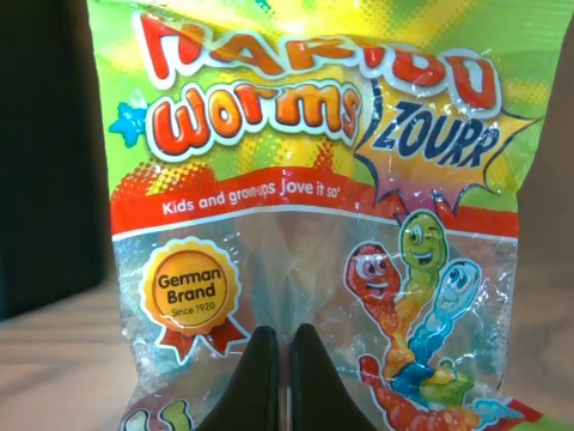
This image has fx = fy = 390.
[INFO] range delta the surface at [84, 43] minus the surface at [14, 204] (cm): 6.3
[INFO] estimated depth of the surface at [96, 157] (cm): 22.5
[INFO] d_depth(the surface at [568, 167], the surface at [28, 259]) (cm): 3.7
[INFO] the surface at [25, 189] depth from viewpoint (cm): 17.0
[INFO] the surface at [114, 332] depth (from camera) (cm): 22.5
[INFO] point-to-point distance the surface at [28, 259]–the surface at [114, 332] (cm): 7.7
